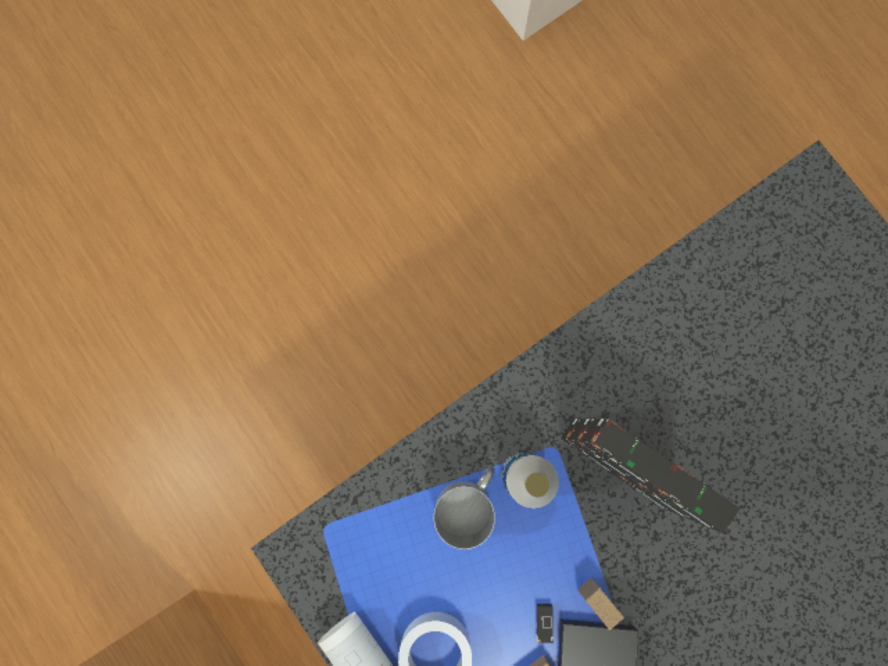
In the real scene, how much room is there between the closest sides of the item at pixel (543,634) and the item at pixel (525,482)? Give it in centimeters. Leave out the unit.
15
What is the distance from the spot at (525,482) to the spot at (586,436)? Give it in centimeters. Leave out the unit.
10
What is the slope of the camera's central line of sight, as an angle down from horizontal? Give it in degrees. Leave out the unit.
83
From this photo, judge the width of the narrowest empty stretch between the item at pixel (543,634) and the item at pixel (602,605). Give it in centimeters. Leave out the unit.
4
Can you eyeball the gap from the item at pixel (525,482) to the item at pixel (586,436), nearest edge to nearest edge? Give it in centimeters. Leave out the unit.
4
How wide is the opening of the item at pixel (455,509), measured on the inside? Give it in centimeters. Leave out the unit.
8
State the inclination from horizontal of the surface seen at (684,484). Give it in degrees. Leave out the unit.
0
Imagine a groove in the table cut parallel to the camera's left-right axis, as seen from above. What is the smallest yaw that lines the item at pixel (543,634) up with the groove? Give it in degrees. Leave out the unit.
90
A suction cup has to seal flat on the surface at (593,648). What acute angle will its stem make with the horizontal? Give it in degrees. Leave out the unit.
90
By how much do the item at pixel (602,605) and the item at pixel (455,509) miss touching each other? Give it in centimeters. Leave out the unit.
16
